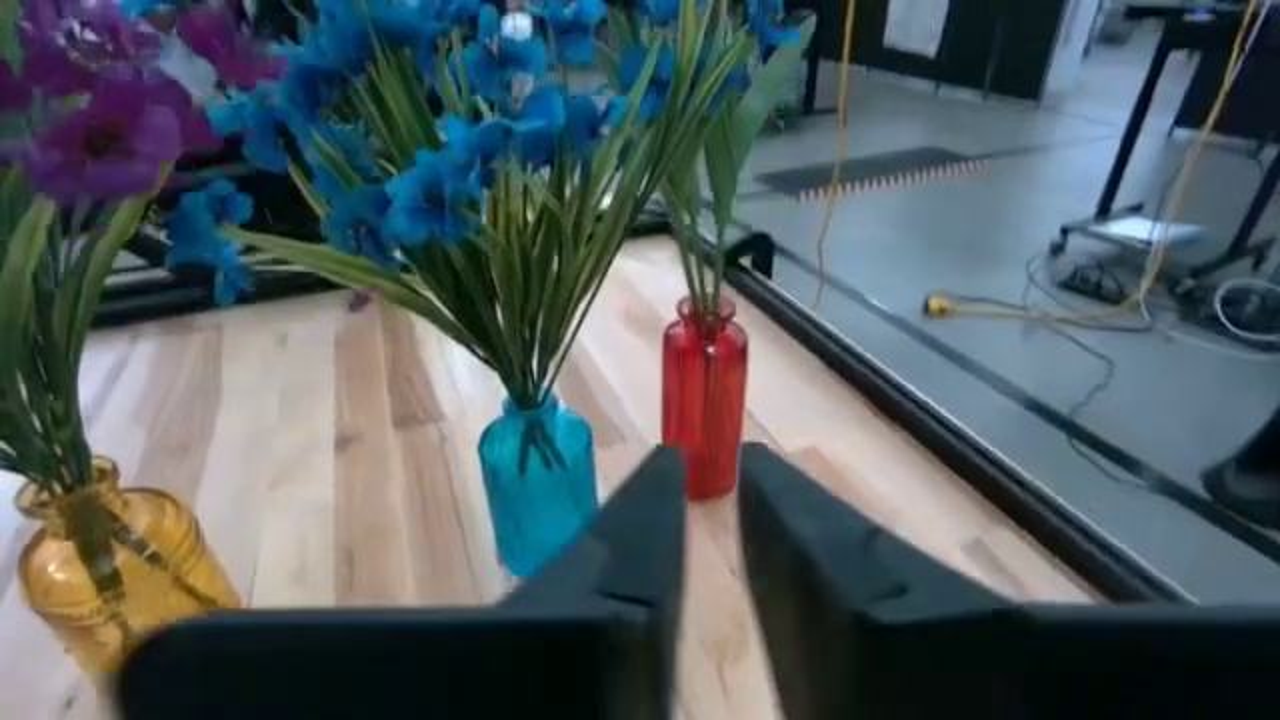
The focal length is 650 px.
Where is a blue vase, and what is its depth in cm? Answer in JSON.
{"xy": [535, 443], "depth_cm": 34.6}
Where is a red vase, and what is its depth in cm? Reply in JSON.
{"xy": [705, 341], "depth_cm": 38.4}
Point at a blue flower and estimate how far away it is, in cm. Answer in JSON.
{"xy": [433, 191], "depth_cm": 22.9}
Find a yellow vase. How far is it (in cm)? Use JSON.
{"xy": [123, 573], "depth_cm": 28.2}
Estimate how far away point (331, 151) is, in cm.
24.9
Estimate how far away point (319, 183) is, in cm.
25.6
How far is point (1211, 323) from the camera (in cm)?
245.8
